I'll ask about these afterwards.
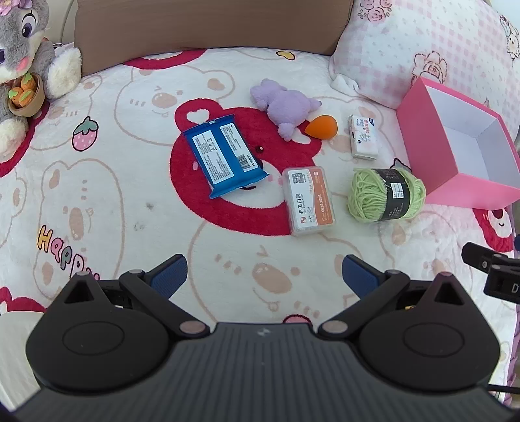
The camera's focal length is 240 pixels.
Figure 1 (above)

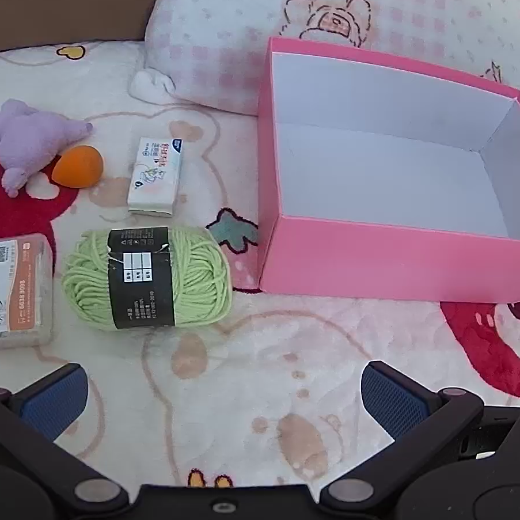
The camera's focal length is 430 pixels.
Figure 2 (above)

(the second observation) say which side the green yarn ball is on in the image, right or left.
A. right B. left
B. left
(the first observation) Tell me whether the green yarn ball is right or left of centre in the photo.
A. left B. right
B. right
